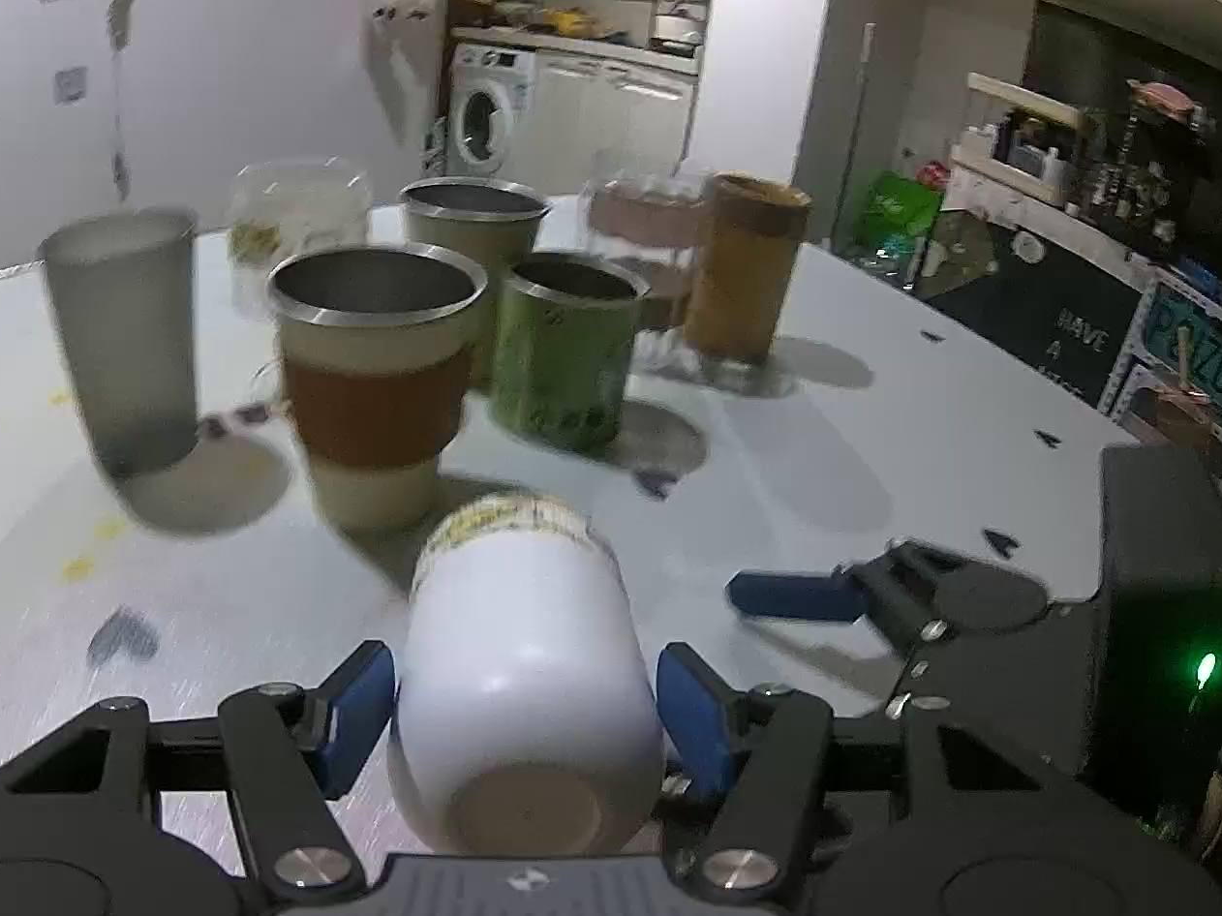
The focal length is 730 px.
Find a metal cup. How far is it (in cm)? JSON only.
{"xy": [567, 308], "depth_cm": 33.0}
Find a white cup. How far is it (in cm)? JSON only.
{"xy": [525, 746], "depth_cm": 11.0}
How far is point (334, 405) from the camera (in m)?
0.259
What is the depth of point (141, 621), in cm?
24.8
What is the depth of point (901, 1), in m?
1.616
